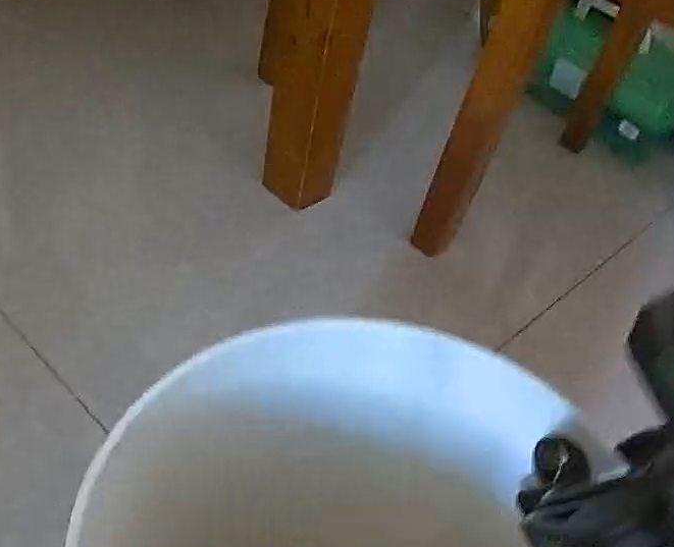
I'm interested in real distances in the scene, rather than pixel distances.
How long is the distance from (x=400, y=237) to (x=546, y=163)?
0.968ft

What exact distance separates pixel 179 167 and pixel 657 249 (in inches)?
22.28

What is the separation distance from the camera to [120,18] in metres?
1.02

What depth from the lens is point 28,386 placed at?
565 millimetres

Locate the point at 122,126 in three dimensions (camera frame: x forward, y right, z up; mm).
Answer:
(828, -240, 174)

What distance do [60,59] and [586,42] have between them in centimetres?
69.5

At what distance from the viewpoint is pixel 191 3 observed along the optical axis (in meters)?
1.08

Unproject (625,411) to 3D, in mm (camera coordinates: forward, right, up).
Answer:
(678, 276, -124)

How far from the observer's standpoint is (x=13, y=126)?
2.643ft

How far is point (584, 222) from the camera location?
2.873ft

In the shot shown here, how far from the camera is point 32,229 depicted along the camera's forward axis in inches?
27.12

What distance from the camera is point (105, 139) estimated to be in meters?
0.81

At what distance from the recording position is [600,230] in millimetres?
873

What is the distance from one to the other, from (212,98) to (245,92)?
0.04m
